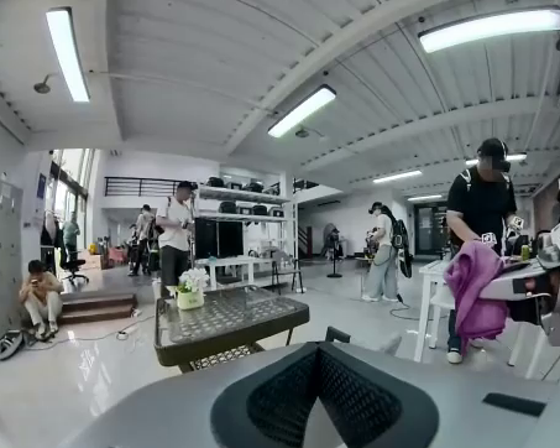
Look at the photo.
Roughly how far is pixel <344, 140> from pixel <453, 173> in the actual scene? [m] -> 3.49
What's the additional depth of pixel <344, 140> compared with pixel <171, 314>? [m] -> 2.70
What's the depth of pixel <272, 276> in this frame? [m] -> 3.33
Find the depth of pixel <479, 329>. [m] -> 0.13
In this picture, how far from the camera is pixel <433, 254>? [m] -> 4.71
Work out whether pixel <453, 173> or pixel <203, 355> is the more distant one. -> pixel <453, 173>
